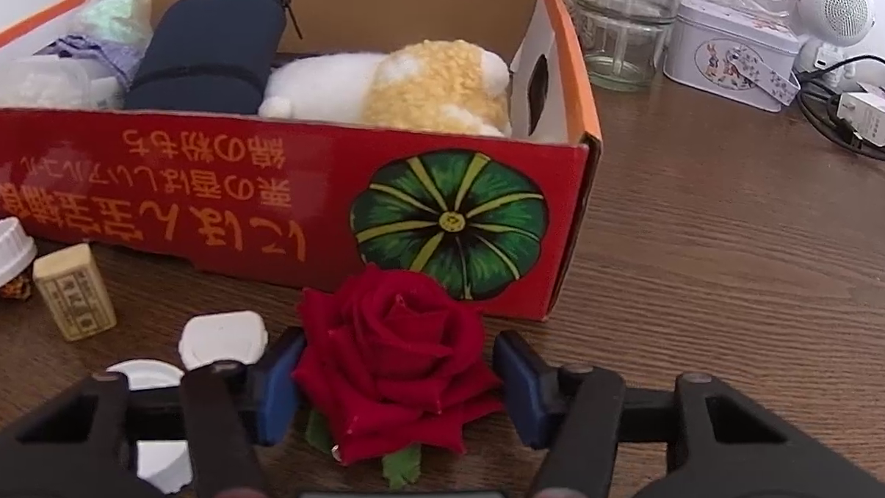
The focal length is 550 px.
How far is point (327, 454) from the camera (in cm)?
14.2
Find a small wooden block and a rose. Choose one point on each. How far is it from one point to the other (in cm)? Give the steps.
Small wooden block: at (68, 280), depth ≈ 15.9 cm
Rose: at (394, 370), depth ≈ 12.2 cm
Difference in the image plane ≈ 11.2 cm
Depth difference = 15.9 - 12.2 = 3.7 cm
Distance = sqrt(difference in the image plane^2 + depth difference^2) = sqrt(11.2^2 + 3.7^2) = 11.8 cm
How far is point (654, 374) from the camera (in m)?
0.166
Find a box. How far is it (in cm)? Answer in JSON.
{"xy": [704, 35], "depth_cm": 35.8}
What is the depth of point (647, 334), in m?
0.182
